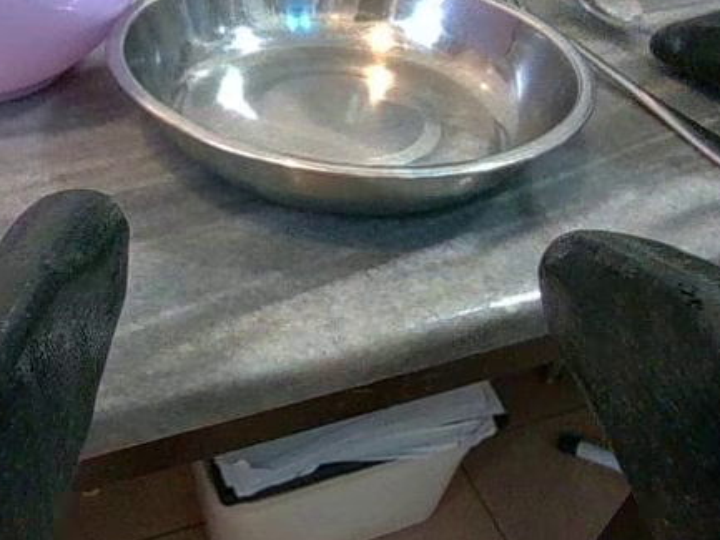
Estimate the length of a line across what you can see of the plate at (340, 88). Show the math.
Real span ≈ 14.5 cm
Edges: (119, 83), (593, 95)
Apparent span = √((593 - 119)² + (95 - 83)²) = 474 px
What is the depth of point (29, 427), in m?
0.067
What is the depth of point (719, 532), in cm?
6.6
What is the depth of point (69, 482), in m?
0.082
